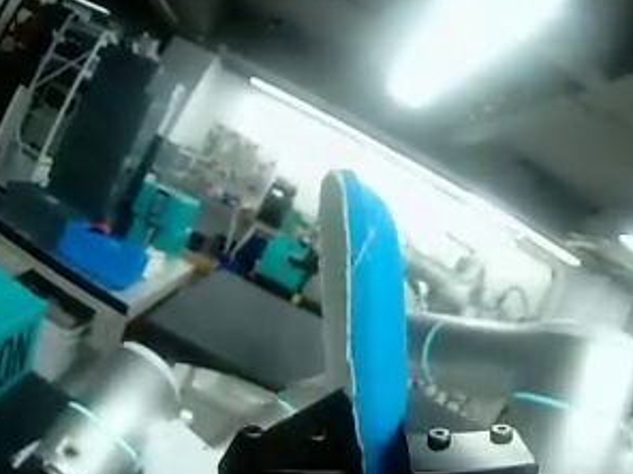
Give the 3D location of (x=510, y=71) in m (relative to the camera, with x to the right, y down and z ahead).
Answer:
(1.695, -1.489, 3.575)

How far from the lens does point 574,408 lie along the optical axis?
34.2 cm

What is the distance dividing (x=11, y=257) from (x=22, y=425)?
98.7 cm

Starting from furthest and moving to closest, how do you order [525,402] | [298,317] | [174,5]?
[174,5] > [298,317] > [525,402]

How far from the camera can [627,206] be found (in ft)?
15.223

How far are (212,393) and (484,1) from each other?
2.240 m

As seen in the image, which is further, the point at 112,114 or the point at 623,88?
the point at 623,88

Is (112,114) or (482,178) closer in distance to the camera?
(112,114)

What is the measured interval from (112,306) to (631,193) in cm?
520.5

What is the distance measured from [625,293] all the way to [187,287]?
6.558 m

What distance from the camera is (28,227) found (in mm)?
1457

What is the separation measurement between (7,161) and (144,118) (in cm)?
284.9

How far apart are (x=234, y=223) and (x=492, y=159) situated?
11.905 feet

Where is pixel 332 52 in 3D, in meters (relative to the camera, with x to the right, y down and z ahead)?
(0.153, -2.245, 5.185)

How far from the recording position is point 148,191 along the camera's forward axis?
6.510 ft

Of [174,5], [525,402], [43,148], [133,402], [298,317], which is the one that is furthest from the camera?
[174,5]

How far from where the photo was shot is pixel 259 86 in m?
6.220

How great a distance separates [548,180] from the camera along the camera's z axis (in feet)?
17.401

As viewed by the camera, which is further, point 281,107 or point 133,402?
point 281,107

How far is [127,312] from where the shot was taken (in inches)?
54.21

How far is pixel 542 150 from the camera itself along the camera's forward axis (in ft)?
15.242

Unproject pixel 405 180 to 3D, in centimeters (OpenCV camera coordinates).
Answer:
(120.6, -77.4, 606.0)

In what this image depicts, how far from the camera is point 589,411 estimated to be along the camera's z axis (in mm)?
336
